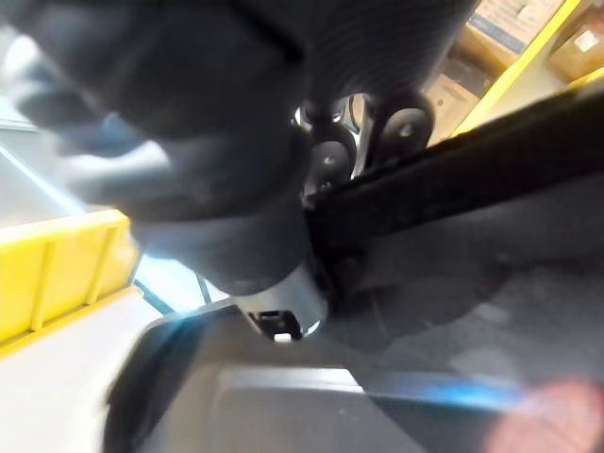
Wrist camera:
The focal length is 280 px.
Tell me which of pixel [568, 395] and pixel [367, 424] is more distant from the lens.

Probably pixel [367, 424].

Let me know the depth of pixel [136, 86]. (in cm)

That's 4.1 cm.

Is pixel [333, 317] nearer the camera than pixel [506, 289], or is it the reverse?

Pixel [506, 289] is in front.

What is the depth value of pixel [310, 283]? (in cm)

Around 8.8 cm.

How far is pixel [374, 306] from where the picture was taken? (in cm)

9.5 cm or so.

Give an estimate of the distance between pixel [568, 395] and pixel [333, 317]. (in cm)

Around 6.9 cm, point to point.

What's the spatial distance between pixel [374, 306] and pixel [367, 424]? (in cm)

Roughly 4.8 cm.

